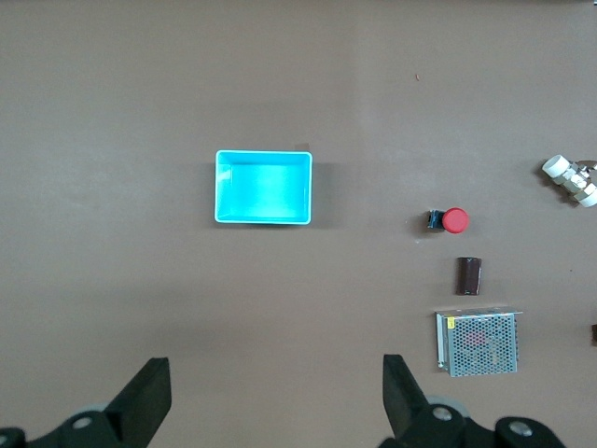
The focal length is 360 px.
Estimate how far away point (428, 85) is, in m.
0.600
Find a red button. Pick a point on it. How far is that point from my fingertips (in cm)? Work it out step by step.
Where the fingertips would meet: at (278, 364), depth ≈ 16.4 cm
Red button: at (454, 219), depth ≈ 52.8 cm
Forward = object depth - fingertip depth = 52.8 - 16.4 = 36.4 cm
Right of the fingertips ≈ 23.5 cm
Down from the fingertips ≈ -7.4 cm
Distance = √(forward² + right² + down²) = √(36.4² + 23.5² + (-7.4)²) = 44.0 cm
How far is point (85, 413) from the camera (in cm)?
10.6
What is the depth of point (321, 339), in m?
0.613
